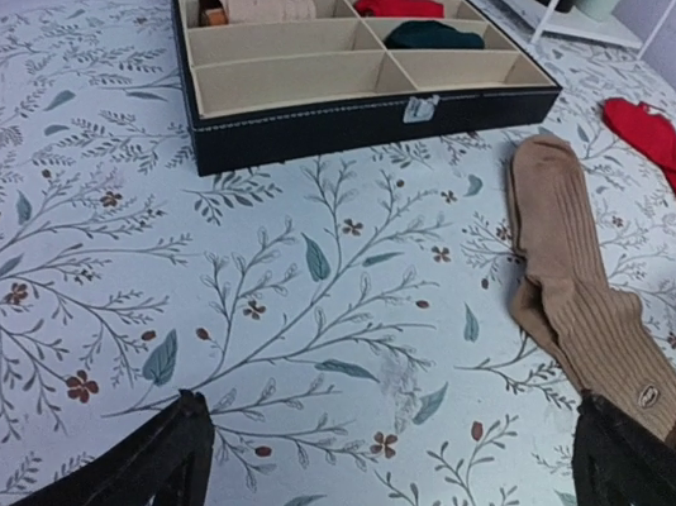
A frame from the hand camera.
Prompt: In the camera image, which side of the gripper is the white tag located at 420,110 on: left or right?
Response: right

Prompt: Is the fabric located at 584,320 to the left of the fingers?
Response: No.

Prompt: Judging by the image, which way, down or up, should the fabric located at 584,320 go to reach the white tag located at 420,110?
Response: up

